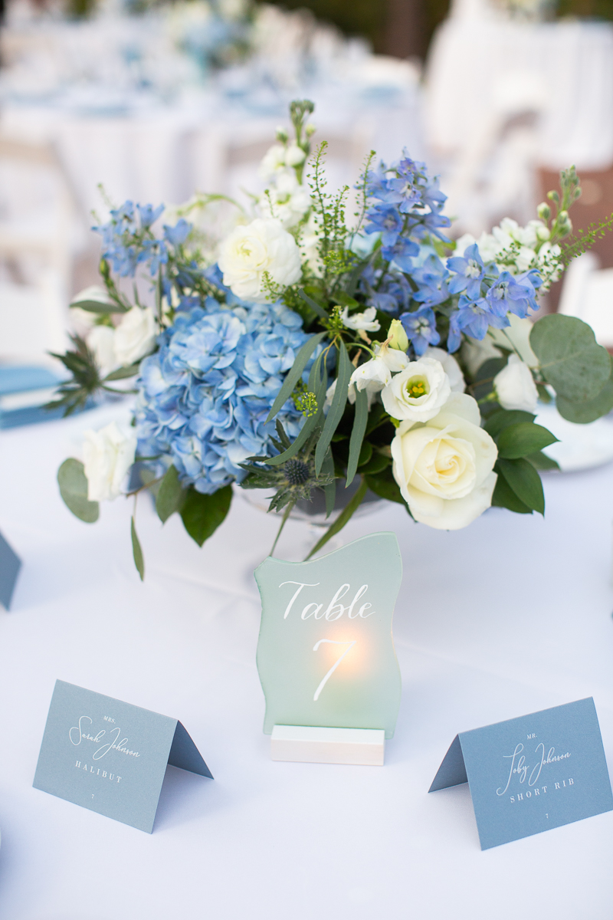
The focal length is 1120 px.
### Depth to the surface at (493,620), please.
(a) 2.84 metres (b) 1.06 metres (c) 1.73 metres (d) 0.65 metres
(b)

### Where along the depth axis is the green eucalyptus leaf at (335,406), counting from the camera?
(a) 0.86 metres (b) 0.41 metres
(a)

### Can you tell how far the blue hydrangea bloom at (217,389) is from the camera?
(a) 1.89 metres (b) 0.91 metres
(b)

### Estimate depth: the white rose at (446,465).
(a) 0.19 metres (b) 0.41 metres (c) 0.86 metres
(c)

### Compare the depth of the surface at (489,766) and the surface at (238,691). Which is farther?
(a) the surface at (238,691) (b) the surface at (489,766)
(a)

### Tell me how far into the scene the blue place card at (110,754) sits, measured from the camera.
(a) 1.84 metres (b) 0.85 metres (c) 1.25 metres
(b)

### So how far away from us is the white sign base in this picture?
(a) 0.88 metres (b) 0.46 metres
(a)

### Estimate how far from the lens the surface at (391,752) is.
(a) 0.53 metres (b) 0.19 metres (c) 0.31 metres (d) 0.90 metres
(d)

